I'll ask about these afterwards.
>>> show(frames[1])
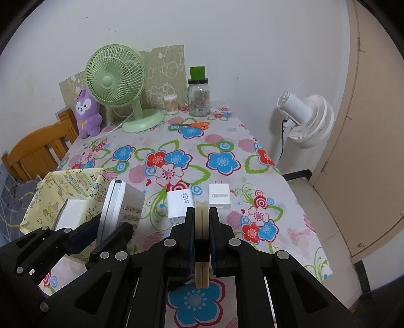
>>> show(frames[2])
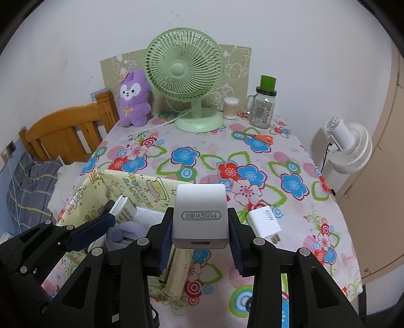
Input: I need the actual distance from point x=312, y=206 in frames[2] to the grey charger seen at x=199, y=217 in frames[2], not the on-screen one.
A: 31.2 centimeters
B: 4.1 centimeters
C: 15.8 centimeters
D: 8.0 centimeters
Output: A
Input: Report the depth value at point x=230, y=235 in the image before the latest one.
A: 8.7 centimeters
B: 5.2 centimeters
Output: A
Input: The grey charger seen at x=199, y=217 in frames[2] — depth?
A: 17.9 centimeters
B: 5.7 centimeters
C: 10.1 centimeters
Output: C
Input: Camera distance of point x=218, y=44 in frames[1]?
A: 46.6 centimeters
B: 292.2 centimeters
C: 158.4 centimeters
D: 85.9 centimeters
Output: A
